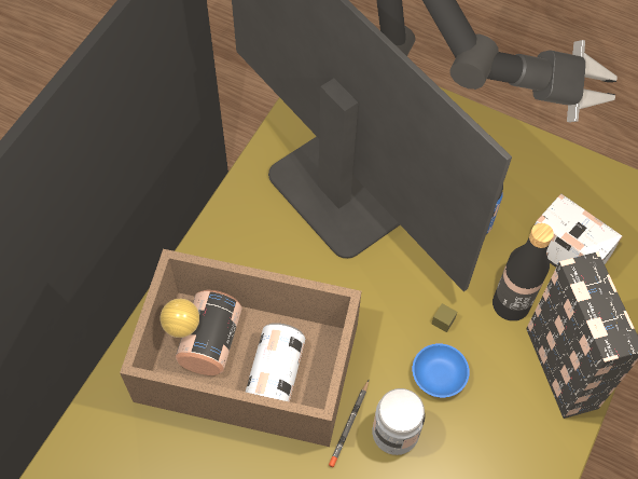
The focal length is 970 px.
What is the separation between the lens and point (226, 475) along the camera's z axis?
140.1 cm

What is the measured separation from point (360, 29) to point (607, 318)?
496mm

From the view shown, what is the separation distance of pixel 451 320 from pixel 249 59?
0.551m

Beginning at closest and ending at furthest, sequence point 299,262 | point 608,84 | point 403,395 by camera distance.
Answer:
point 403,395
point 299,262
point 608,84

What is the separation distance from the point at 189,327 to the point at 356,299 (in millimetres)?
243

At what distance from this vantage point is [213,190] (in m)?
2.397

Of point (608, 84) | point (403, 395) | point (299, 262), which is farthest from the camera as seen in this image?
point (608, 84)

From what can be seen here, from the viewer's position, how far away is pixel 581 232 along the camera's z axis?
1507 millimetres

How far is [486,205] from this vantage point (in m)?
1.240

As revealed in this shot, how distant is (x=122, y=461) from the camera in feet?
4.622

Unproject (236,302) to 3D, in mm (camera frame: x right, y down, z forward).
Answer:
(-124, 95, 1466)

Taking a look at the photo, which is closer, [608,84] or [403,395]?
[403,395]

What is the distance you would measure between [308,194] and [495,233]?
1.031 feet

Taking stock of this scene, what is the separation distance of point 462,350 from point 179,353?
43.2cm

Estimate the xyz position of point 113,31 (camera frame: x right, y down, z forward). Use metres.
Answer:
(-0.342, -0.345, 1.620)

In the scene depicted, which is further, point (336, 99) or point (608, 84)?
point (608, 84)

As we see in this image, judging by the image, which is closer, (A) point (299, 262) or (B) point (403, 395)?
(B) point (403, 395)

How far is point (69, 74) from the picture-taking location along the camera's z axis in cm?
155.2

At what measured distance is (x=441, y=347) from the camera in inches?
58.30

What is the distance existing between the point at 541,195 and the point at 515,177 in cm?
5.4

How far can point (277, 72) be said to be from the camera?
1565mm

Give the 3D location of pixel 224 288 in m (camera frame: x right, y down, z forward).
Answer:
(-0.144, 0.075, 1.482)

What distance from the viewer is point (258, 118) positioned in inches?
100.52
